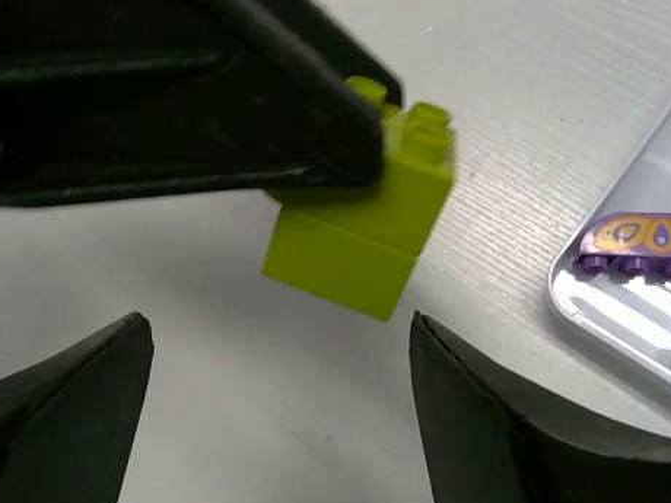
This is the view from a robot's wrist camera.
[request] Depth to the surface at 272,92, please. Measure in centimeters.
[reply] 10.2
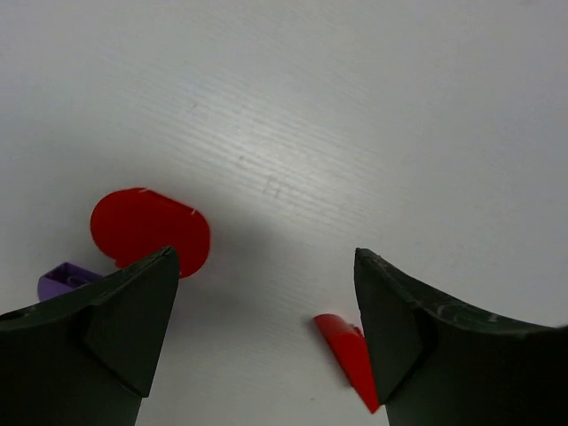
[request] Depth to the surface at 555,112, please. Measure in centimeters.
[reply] 26.2
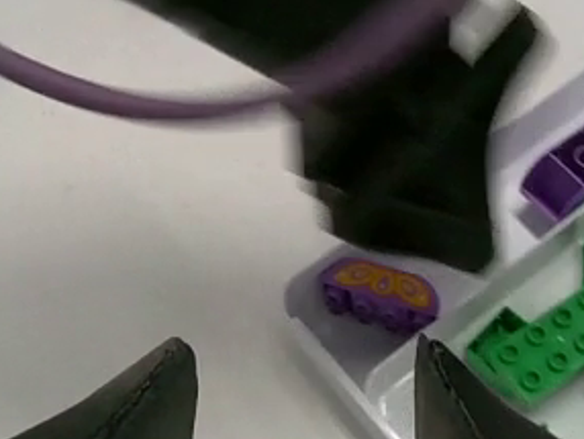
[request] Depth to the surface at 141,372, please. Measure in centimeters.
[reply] 12.6
